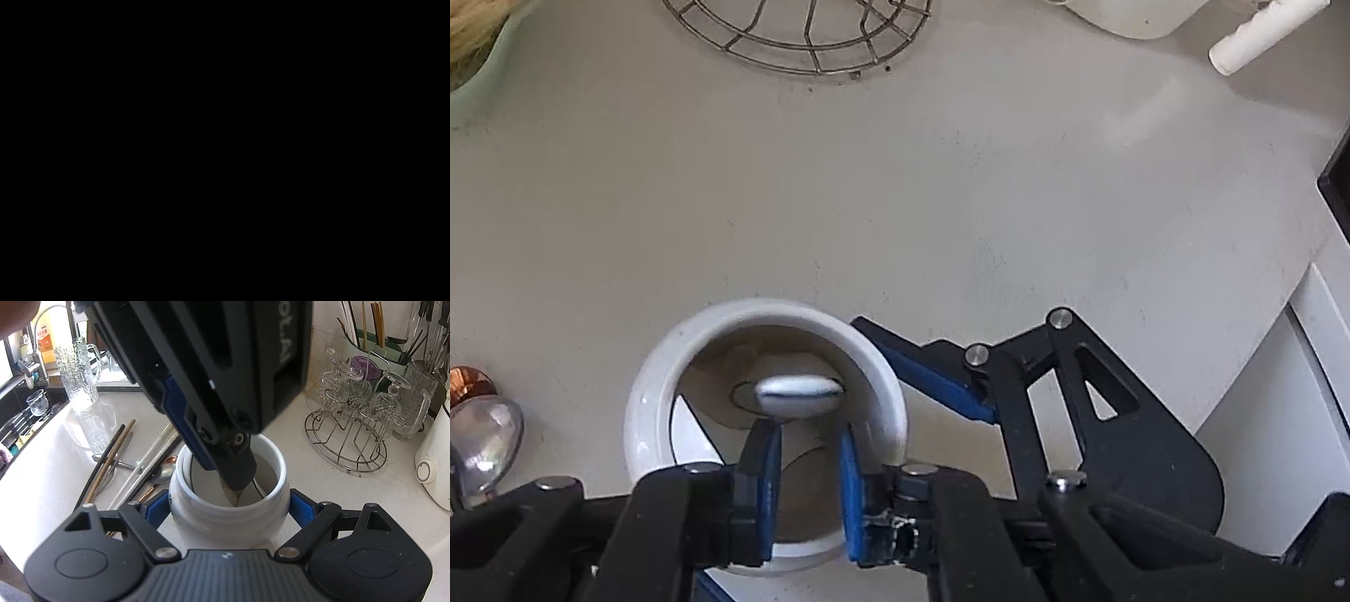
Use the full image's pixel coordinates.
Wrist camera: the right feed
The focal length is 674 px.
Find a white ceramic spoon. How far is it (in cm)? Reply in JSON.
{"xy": [800, 394], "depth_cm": 14.9}
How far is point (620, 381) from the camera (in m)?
0.282
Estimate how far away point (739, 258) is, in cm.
31.0
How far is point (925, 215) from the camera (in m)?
0.339
